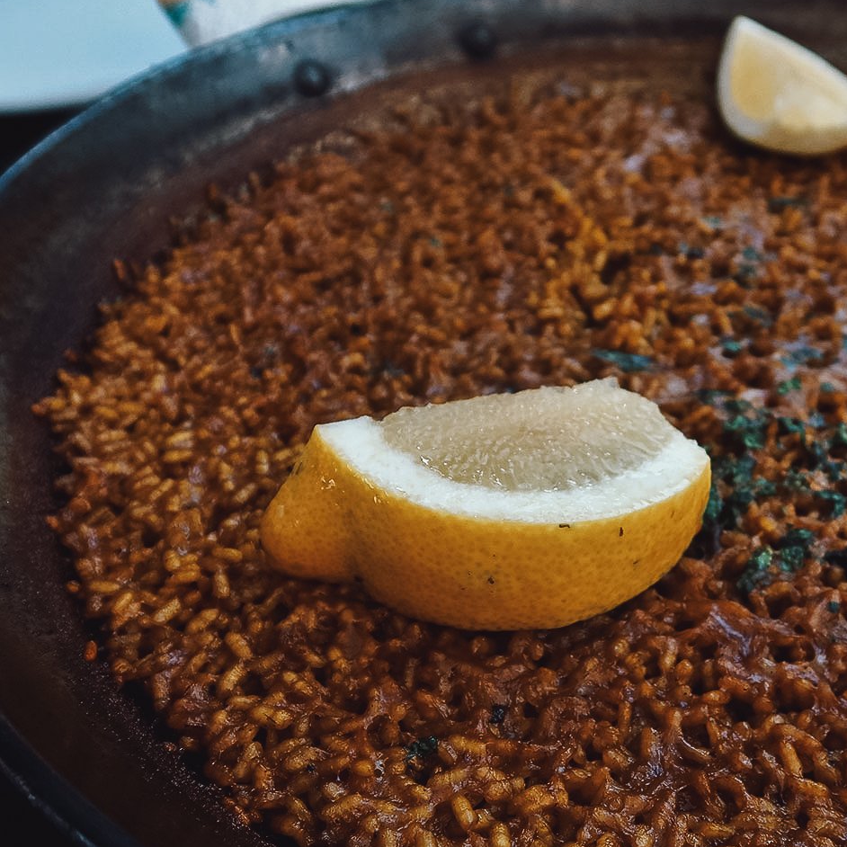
* **the lemon wedge at <494, 506> size along longest axis (centimeters):** 8.2
* **the lemon wedge at <494, 506> width (real) (centimeters):** 4.2
* **distance from camera to the lemon wedge at <494, 506> (centimeters):** 26.0
